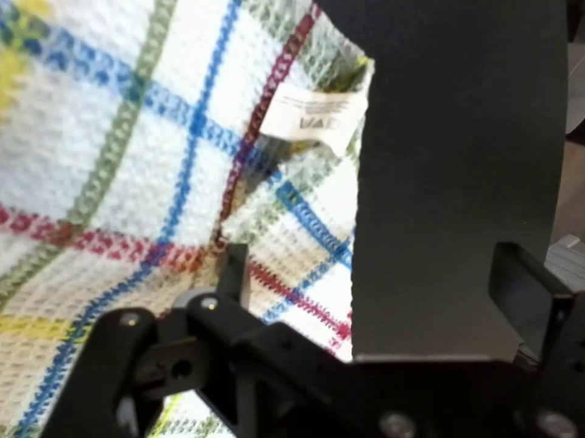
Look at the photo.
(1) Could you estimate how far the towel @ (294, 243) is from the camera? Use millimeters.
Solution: That's 189 mm.
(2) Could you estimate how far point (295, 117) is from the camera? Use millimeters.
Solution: That's 167 mm.
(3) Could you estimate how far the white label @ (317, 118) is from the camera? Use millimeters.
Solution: That's 168 mm.
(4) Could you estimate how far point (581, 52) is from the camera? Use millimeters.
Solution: That's 1195 mm.
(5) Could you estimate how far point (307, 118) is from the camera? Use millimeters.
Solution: That's 168 mm.
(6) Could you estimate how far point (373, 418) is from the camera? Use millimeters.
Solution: That's 71 mm.
